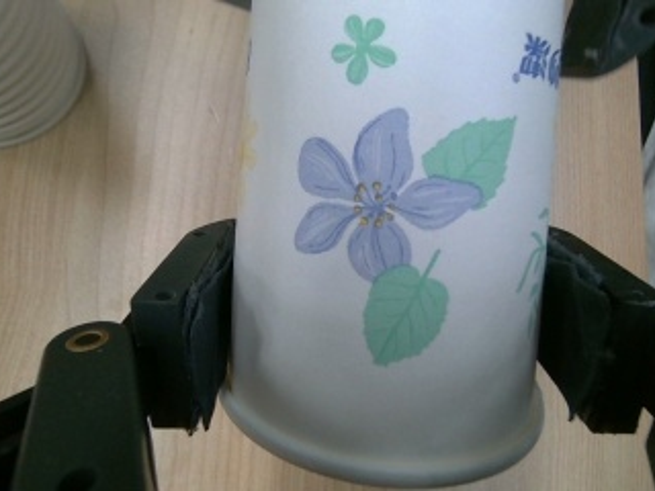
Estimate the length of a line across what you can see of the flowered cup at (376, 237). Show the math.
Physical size ≈ 5.3 cm
Endpoints: (238, 230), (543, 246)
Size in the image = √((543 - 238)² + (246 - 230)²) = 305 px
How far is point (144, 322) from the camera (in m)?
0.070
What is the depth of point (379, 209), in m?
0.067
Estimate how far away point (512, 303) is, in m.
0.073
